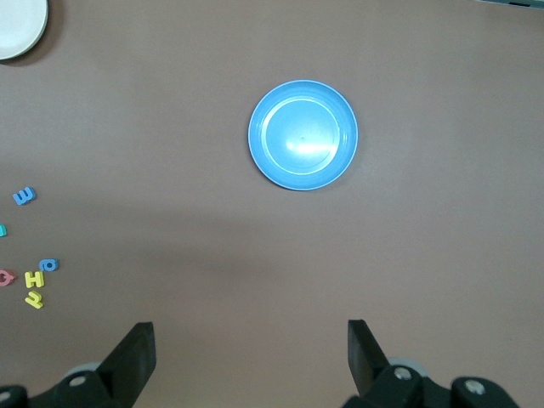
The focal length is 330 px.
[INFO] width across the blue plate: 0.196 meters.
[INFO] camera-to-blue plate distance: 0.608 meters.
